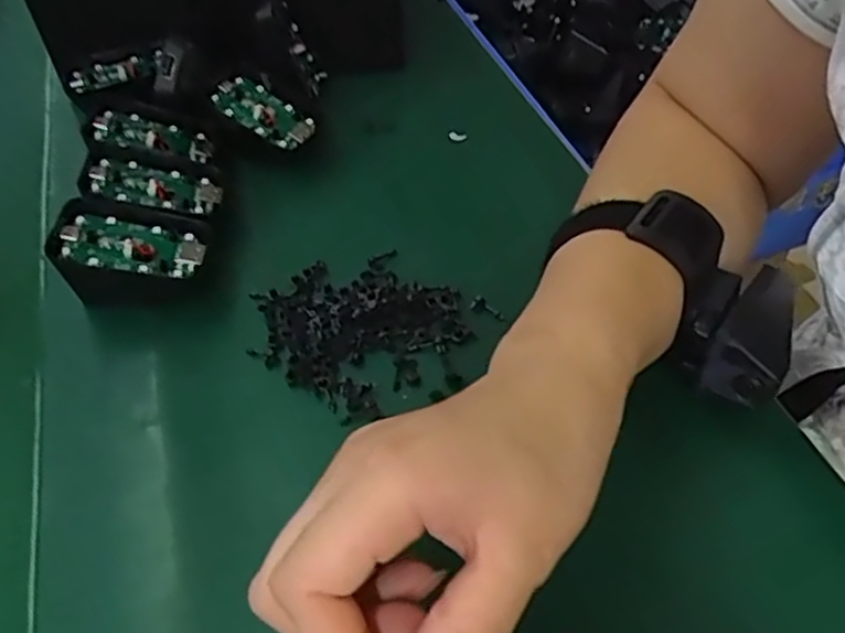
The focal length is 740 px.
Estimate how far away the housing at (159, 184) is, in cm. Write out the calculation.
Endpoints: (81, 172), (222, 200)
True span ≈ 7.5 cm
Span in pixels = √((222 - 81)² + (200 - 172)²) = 144 px
Depth = focal length · true span / span in pixels = 740 · 7.5 / 144 = 38.5 cm
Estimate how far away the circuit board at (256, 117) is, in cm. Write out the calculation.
Endpoints: (217, 84), (308, 140)
True span ≈ 6.4 cm
Span in pixels = √((308 - 217)² + (140 - 84)²) = 107 px
Depth = focal length · true span / span in pixels = 740 · 6.4 / 107 = 44.3 cm
